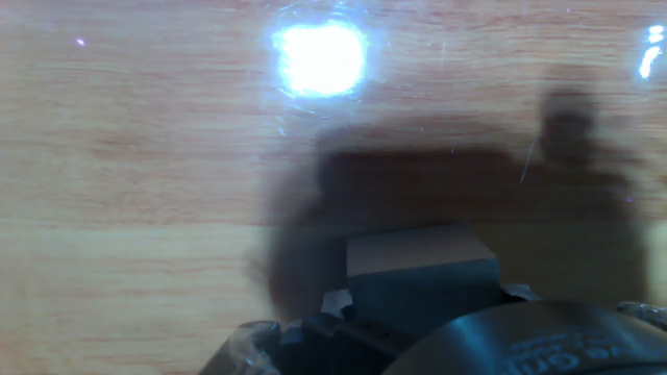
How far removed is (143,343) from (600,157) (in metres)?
0.260

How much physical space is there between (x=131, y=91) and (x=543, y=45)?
203 mm

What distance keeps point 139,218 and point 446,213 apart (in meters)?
0.160

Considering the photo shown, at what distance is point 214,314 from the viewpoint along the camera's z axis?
255 millimetres

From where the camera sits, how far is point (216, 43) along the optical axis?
0.230 metres

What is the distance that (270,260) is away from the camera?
0.250 metres

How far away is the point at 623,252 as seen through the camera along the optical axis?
0.251 m

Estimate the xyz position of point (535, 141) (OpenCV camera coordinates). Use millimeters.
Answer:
(99, -25, 240)

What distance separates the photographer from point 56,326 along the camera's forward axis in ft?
0.840

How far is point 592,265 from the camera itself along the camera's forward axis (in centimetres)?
25.2

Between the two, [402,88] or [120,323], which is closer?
[402,88]

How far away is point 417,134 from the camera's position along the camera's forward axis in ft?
0.784

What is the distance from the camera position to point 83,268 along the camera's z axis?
0.250 meters

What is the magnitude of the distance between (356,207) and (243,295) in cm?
7.7

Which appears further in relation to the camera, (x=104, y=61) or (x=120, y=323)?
(x=120, y=323)

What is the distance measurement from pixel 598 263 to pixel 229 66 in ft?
0.711

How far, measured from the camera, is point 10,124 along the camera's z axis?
23.6cm

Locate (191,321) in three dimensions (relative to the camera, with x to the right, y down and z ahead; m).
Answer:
(-0.081, 0.071, 0.256)

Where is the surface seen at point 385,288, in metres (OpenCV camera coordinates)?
(0.015, 0.034, 0.163)

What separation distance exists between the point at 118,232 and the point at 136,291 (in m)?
0.033

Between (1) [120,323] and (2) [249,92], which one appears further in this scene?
(1) [120,323]
